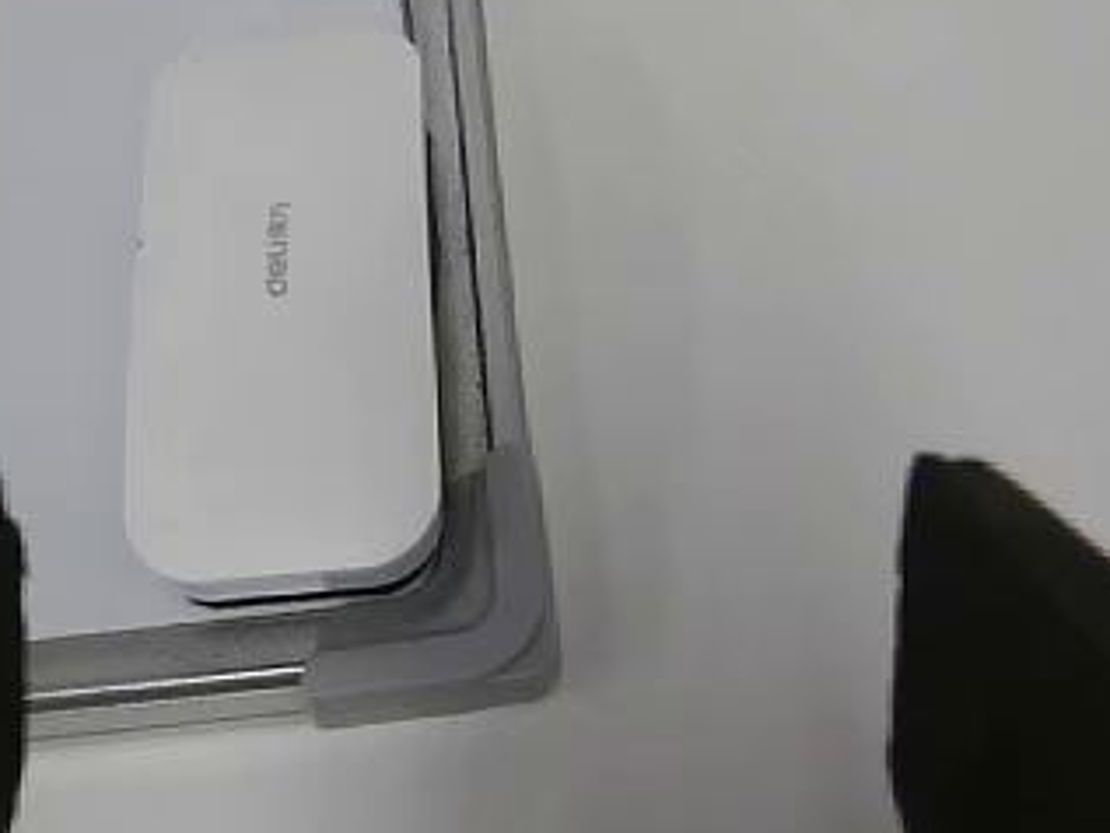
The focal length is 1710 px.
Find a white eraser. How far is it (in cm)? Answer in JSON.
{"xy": [285, 453], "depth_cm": 32.2}
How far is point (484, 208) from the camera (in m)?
0.383
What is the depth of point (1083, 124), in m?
0.391
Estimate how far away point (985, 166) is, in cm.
38.6
